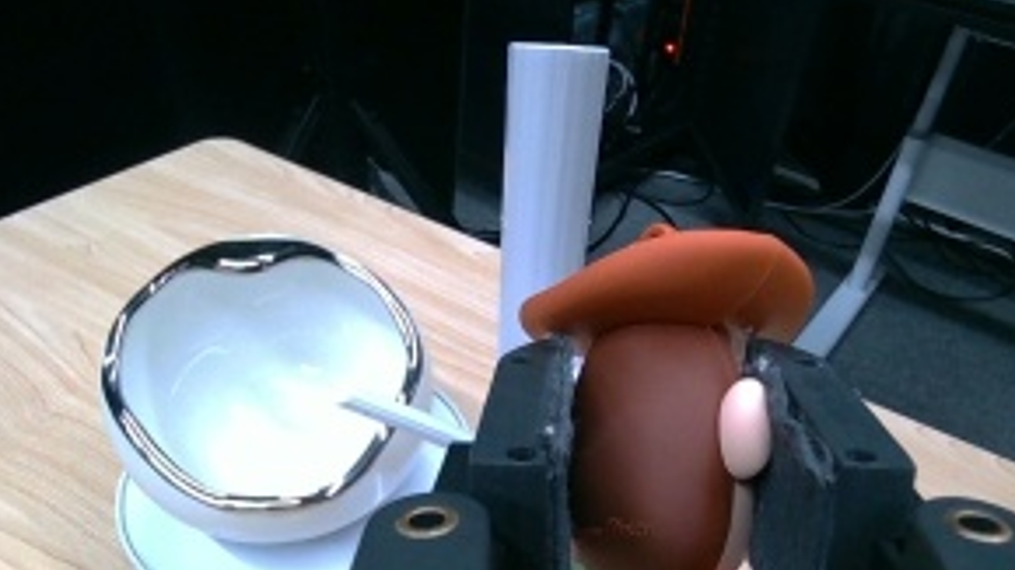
Prompt: Swinging the camera right or left: which one points it more at the cowboy figurine? Format: JSON
Response: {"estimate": "right"}

Prompt: For the bowl at (264,333) to be deleted by the crop, which half of the frame should be trimmed off, left or right? Format: JSON
Response: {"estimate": "left"}

Prompt: Which way should the cowboy figurine be pushed to move it toward the nearest side edge of the photo, right or left? Format: JSON
Response: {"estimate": "right"}

